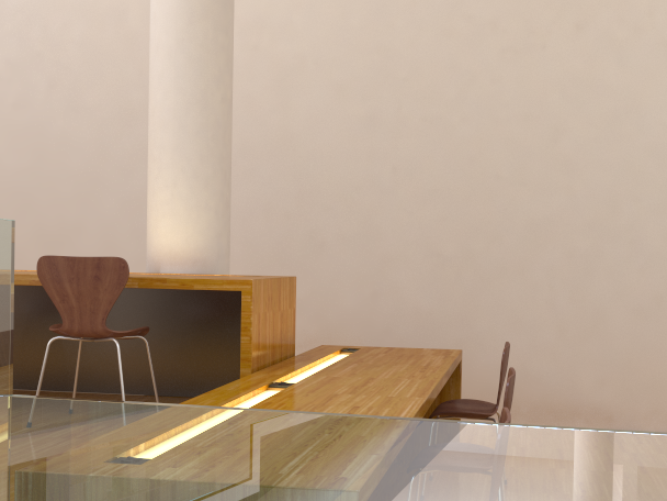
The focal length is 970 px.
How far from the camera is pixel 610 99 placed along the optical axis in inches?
243

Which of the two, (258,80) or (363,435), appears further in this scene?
(258,80)

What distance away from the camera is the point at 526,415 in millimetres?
6266

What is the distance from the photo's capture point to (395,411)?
3015 mm

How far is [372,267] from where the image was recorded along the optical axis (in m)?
6.47

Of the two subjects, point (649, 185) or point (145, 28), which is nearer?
point (649, 185)

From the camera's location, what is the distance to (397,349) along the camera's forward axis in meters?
5.04

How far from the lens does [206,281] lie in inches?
159

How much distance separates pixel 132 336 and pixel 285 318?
0.74 meters

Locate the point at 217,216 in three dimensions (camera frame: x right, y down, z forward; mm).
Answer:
(-586, -169, 4979)

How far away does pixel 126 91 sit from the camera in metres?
6.83

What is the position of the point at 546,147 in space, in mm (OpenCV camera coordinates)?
(1380, -663, 6256)

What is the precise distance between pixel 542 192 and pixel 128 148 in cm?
284

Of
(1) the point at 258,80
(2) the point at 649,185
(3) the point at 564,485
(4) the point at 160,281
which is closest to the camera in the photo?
(3) the point at 564,485

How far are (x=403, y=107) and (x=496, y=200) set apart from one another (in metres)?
0.87

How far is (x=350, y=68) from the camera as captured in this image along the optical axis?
6517 mm

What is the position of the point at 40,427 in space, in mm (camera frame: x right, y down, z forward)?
(-622, 377, 2086)

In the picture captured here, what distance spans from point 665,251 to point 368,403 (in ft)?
11.8

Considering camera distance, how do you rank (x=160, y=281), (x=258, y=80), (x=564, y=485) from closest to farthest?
(x=564, y=485) → (x=160, y=281) → (x=258, y=80)

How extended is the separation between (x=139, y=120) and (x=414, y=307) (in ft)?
7.52

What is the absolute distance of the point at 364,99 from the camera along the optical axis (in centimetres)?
650

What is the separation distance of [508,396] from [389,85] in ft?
12.0
